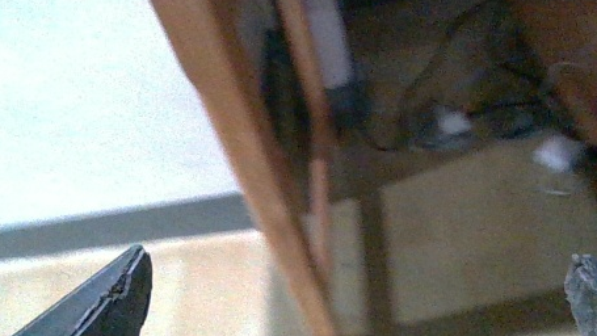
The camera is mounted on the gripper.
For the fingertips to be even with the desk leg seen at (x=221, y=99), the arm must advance 281 millimetres.
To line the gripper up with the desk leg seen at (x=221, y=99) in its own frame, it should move 75 millimetres left and 86 millimetres down.
